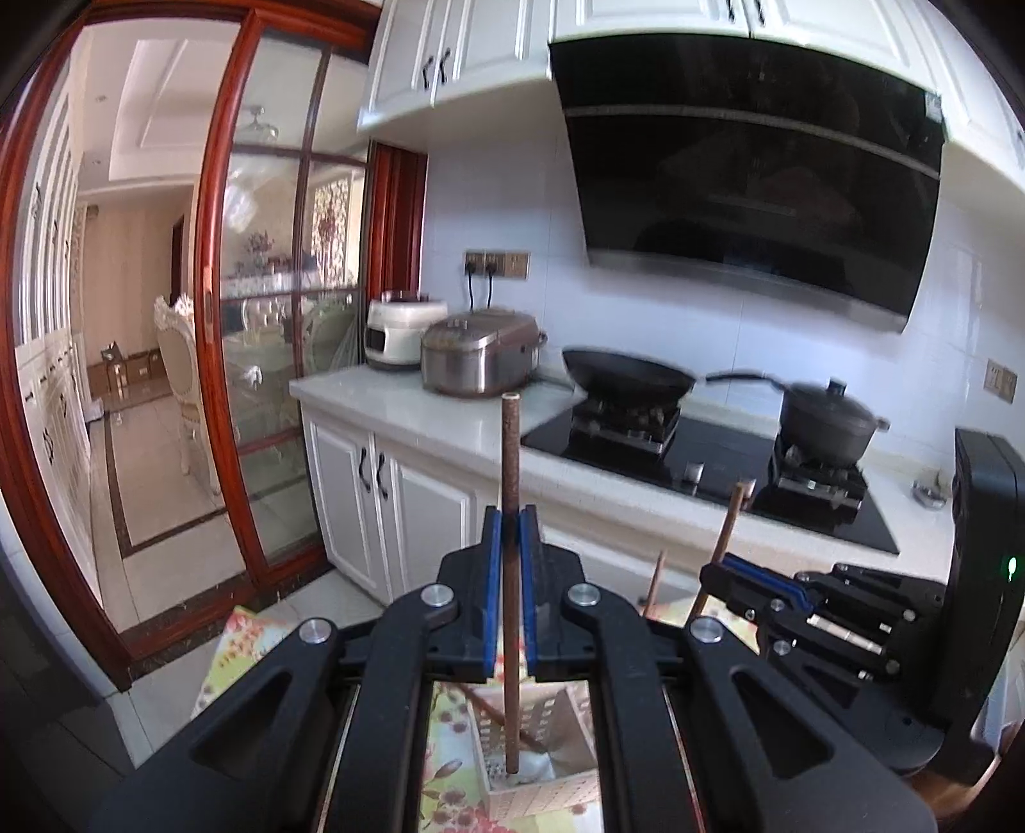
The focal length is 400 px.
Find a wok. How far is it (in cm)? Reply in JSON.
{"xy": [610, 377], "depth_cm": 75.9}
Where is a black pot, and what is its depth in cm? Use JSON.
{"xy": [831, 426], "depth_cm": 56.2}
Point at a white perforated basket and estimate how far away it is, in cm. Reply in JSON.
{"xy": [553, 710], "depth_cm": 25.6}
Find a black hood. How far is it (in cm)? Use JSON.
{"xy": [753, 157], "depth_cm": 58.3}
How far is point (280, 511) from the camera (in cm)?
131.8
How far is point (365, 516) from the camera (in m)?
1.074
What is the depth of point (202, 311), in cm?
86.6
